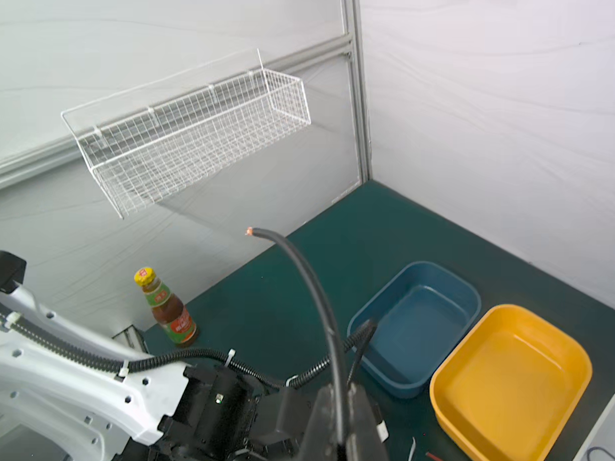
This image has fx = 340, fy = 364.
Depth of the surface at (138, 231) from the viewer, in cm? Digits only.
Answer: 73.2
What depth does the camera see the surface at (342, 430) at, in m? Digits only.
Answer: 0.078
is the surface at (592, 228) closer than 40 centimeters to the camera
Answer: no
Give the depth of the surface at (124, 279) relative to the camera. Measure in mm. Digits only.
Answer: 757
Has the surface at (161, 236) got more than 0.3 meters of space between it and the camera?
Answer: yes
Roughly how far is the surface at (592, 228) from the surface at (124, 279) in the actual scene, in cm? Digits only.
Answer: 93.7
